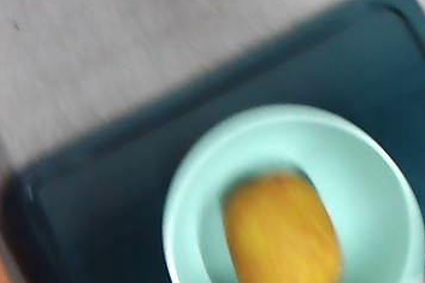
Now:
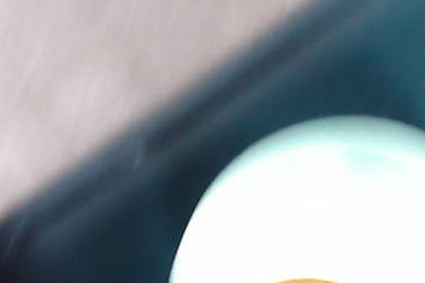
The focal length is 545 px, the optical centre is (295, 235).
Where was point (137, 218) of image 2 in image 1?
[137, 175]
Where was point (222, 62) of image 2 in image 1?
[216, 68]
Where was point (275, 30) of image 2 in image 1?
[258, 50]
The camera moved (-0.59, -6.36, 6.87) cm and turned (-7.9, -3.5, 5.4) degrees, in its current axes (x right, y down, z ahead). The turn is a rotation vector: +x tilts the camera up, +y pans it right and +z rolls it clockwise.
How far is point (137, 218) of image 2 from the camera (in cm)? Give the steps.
In image 1: (137, 175)
Lens distortion: small
Without the rotation = (137, 175) rotated by (7.9, 3.5, -5.4) degrees = (161, 113)
Shift in y = 113 - 218 = -105 px
Pixels from centre = 113 - 235 = -122 px
Depth = (focal length * move down - pixels from centre * move ahead) / shift = (545 * (-6.36) - (-122) * 6.87) / (-105) = (-3466.2 - (-838.14)) / (-105) = -2628.06 / (-105) = 25.0 cm
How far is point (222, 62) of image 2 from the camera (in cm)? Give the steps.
In image 1: (216, 68)
Lens distortion: small
Without the rotation = (216, 68) rotated by (7.9, 3.5, -5.4) degrees = (227, -9)
Shift in y = -9 - 62 = -71 px
Pixels from centre = -9 - 235 = -244 px
Depth = (focal length * move down - pixels from centre * move ahead) / shift = (545 * (-6.36) - (-244) * 6.87) / (-71) = (-3466.2 - (-1676.28)) / (-71) = -1789.92 / (-71) = 25.2 cm
